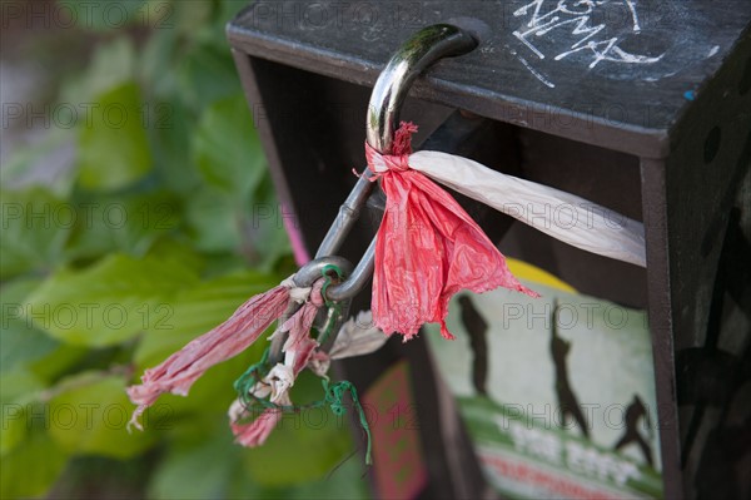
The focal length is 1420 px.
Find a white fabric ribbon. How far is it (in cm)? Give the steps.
Pixel: (540, 207)
Endpoints: (409, 157), (645, 252)
Apparent size = sqrt((645 - 409)**2 + (252 - 157)**2) = 254 px
Actual size ~ 9.7 cm
Distance = focal length * actual size / apparent size = 1420 * 9.7 / 254 = 54.2 cm
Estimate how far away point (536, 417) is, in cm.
73.8
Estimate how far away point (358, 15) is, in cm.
58.4
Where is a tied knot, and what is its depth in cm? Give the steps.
Pixel: (396, 154)
Endpoints: (371, 178), (416, 125)
Apparent size = sqrt((416 - 371)**2 + (178 - 125)**2) = 70 px
Actual size ~ 2.6 cm
Distance = focal length * actual size / apparent size = 1420 * 2.6 / 70 = 52.7 cm
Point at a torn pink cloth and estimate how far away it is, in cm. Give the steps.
Pixel: (426, 247)
Endpoints: (398, 129), (451, 337)
Apparent size = sqrt((451 - 398)**2 + (337 - 129)**2) = 215 px
Actual size ~ 8.1 cm
Distance = focal length * actual size / apparent size = 1420 * 8.1 / 215 = 53.5 cm
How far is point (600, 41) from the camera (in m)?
0.534
